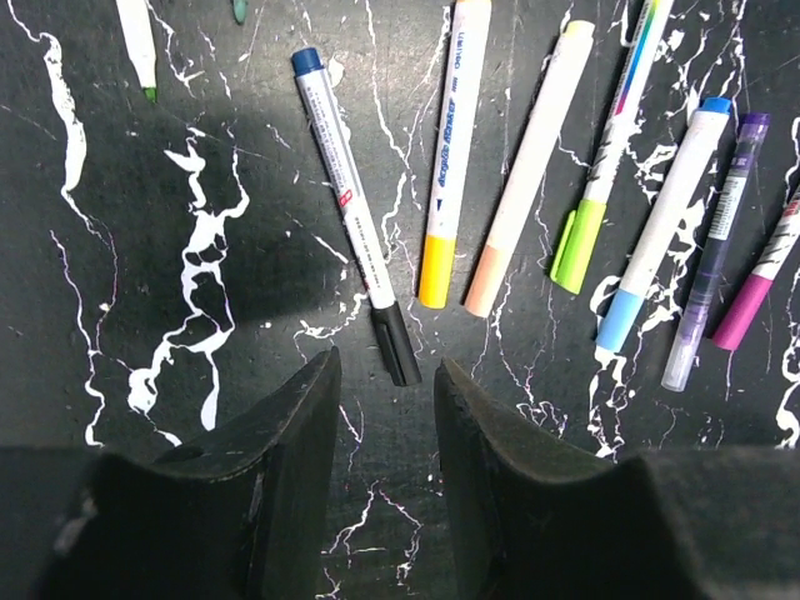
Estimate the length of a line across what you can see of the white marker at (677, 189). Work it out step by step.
Physical size ~ 12.1 cm
Edges: (607, 348), (719, 98)
Apparent size = sqrt((719 - 607)**2 + (348 - 98)**2) = 274 px
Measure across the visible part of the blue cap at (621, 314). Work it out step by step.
Physical size ~ 2.9 cm
Edges: (605, 347), (632, 294)
Apparent size = sqrt((632 - 605)**2 + (347 - 294)**2) = 59 px
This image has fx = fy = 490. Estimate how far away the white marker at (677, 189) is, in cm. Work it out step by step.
Depth = focal length * physical size / apparent size = 490 * 12.1 / 274 = 21.6 cm
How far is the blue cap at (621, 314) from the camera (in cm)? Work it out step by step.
Depth = focal length * physical size / apparent size = 490 * 2.9 / 59 = 24.1 cm
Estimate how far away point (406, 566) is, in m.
0.27
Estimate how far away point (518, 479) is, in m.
0.05
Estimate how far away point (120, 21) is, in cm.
15.6
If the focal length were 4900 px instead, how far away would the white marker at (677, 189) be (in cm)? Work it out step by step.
Depth = focal length * physical size / apparent size = 4900 * 12.1 / 274 = 216.4 cm
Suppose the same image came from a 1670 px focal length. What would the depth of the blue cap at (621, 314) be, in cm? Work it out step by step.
Depth = focal length * physical size / apparent size = 1670 * 2.9 / 59 = 82.1 cm
